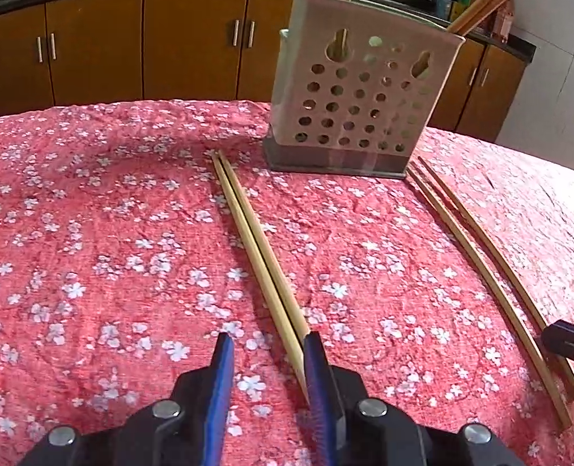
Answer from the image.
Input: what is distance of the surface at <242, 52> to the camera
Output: 1.233 m.
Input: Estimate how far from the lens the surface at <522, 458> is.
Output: 0.129 m.
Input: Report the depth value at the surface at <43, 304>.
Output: 0.152 m.
